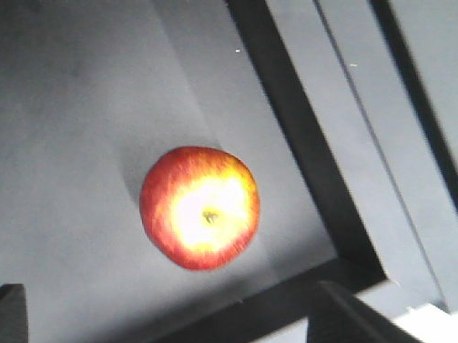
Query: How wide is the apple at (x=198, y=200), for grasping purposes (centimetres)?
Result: about 6.6 centimetres
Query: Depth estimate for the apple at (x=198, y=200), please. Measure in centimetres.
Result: about 23.8 centimetres
